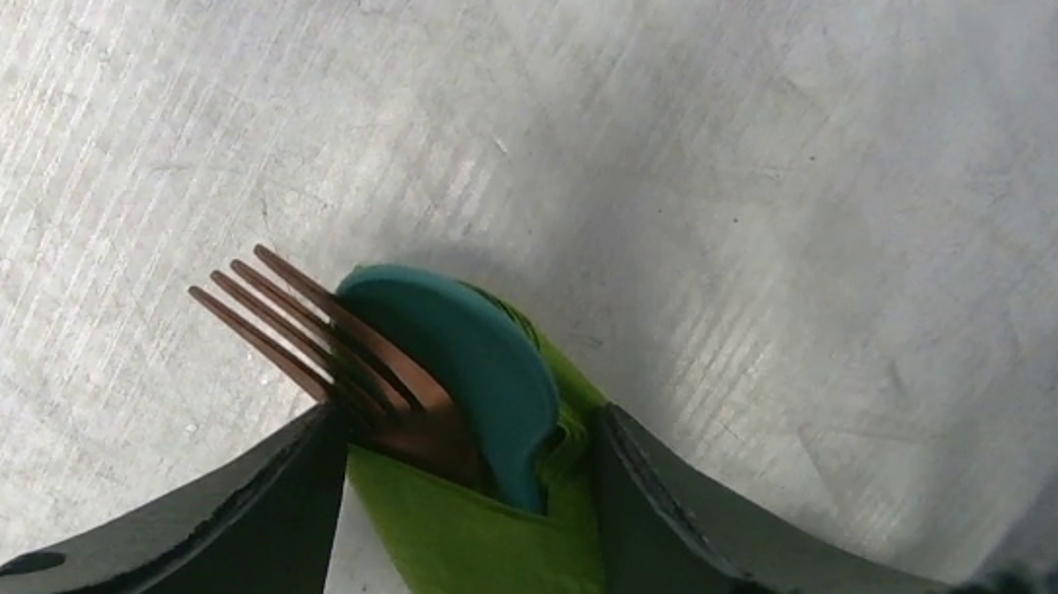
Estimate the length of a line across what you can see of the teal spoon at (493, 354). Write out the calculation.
True size ≈ 1.8 cm
Opposite edges: (448, 391), (522, 331)
Size in the image = √((522 − 448)² + (391 − 331)²) = 95 px
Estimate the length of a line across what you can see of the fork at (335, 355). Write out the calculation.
True size ≈ 6.7 cm
Opposite edges: (231, 265), (490, 490)
Size in the image = √((490 − 231)² + (490 − 265)²) = 343 px
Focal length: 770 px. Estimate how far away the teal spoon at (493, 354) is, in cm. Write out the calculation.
Distance from the camera = focal length × true size ÷ size in the image = 770 × 1.8 ÷ 95 = 14.6 cm
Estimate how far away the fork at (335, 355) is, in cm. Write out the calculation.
Distance from the camera = focal length × true size ÷ size in the image = 770 × 6.7 ÷ 343 = 15.0 cm
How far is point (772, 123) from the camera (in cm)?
13.9
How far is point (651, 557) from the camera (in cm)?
9.4
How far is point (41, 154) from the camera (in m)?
0.149
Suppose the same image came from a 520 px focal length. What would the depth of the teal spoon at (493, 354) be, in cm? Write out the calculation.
Distance from the camera = focal length × true size ÷ size in the image = 520 × 1.8 ÷ 95 = 9.9 cm
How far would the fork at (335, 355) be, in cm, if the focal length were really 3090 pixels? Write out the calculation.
Distance from the camera = focal length × true size ÷ size in the image = 3090 × 6.7 ÷ 343 = 60.4 cm
